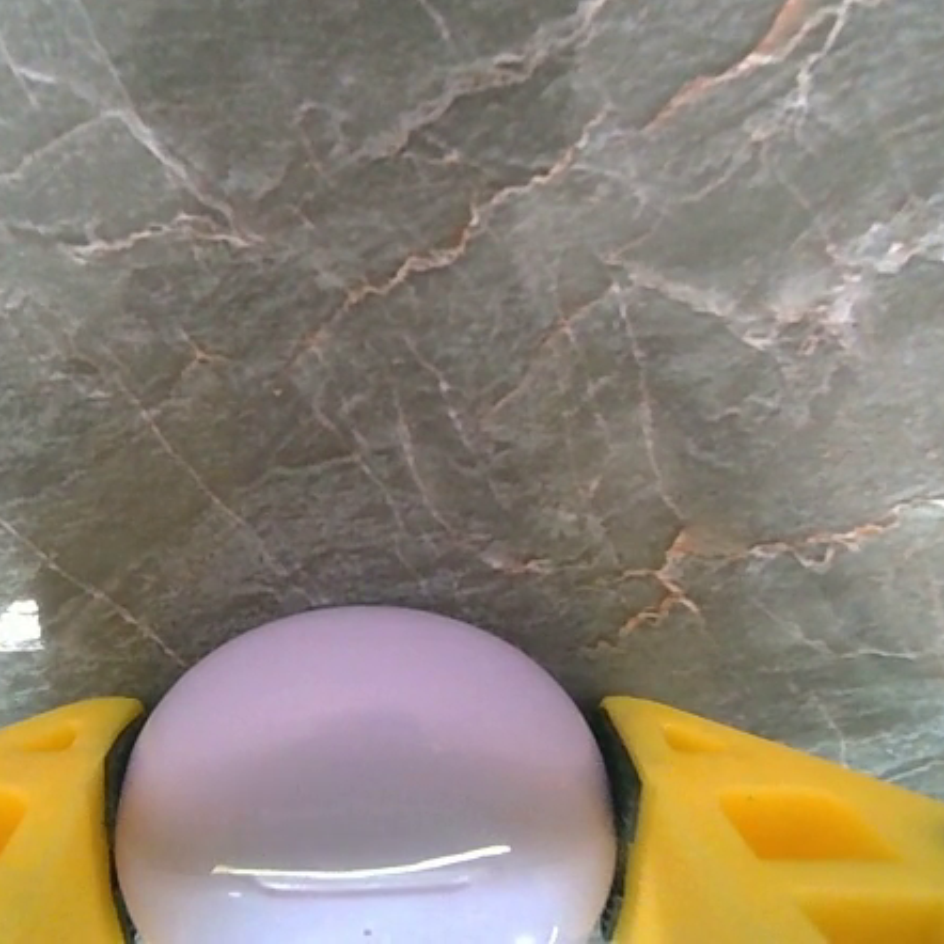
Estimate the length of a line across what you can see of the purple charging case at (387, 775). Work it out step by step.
Real span ~ 4.5 cm
Opposite edges: (129, 775), (605, 775)
Span in pixels = 605 - 129 = 476 px
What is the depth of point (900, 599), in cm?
8.6
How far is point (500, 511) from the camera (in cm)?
8.2
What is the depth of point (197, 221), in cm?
7.1
